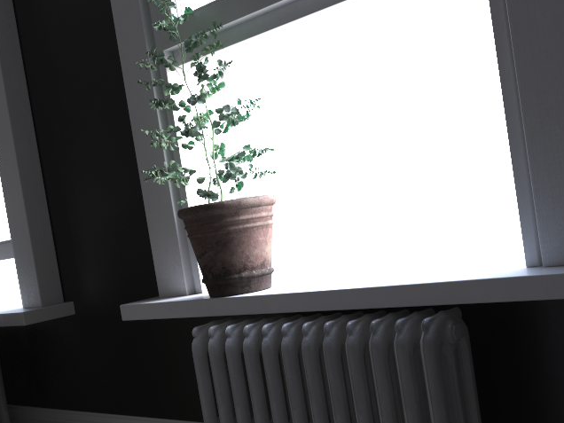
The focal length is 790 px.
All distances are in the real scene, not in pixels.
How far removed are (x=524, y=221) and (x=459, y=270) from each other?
0.31 m

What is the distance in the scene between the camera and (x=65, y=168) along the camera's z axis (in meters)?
3.89

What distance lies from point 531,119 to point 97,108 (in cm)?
213

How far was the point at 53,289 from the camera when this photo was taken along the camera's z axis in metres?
3.98

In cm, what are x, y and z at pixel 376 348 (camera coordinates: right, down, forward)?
(28, 40, 231)

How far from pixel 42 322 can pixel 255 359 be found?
195cm

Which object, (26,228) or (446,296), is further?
(26,228)

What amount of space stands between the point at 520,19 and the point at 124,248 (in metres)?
2.11

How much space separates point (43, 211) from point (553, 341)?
2.64 meters

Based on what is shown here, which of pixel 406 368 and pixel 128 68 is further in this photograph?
pixel 128 68

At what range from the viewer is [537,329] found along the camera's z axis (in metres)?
2.39

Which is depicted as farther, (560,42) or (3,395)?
(3,395)

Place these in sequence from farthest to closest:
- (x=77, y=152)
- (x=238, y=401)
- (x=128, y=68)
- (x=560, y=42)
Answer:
1. (x=77, y=152)
2. (x=128, y=68)
3. (x=238, y=401)
4. (x=560, y=42)

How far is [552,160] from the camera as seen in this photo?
2.18 m

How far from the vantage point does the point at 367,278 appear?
269 cm

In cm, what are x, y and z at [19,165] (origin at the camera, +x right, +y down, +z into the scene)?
(-132, -23, 393)

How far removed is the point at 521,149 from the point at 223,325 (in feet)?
3.92

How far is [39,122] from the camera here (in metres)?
4.00

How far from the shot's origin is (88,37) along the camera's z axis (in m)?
3.66

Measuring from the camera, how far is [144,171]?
111 inches

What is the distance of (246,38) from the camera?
9.70ft

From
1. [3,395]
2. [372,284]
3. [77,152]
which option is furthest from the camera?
[3,395]

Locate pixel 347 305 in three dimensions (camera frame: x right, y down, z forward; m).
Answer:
(0.20, 0.30, 2.47)
